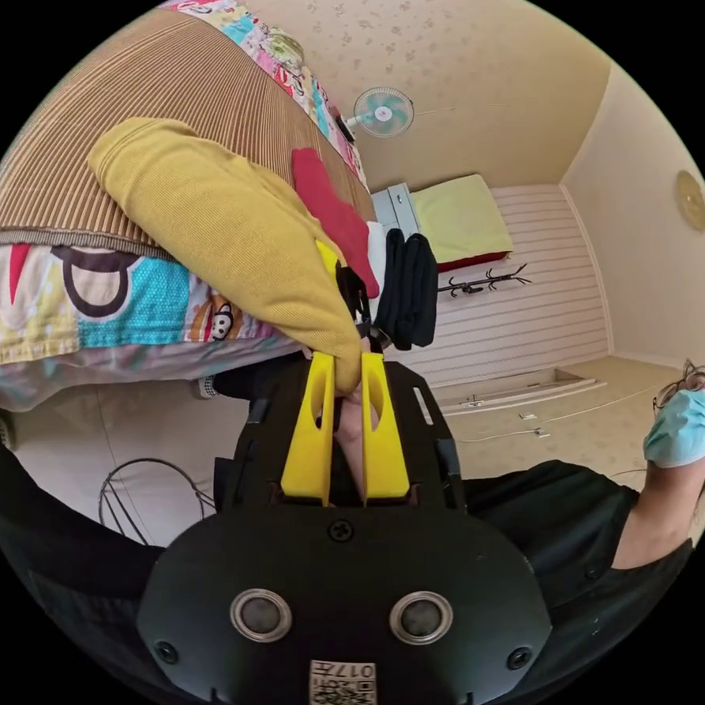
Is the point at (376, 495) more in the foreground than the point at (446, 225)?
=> yes
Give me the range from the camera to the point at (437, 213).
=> 2.05 m
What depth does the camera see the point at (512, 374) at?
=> 2.40 m
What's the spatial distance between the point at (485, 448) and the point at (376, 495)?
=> 1.38 m
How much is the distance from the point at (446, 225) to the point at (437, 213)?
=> 0.17 m
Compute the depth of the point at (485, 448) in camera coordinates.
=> 1.09 m
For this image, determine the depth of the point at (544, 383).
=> 2.28 m
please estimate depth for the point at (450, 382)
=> 2.62 m
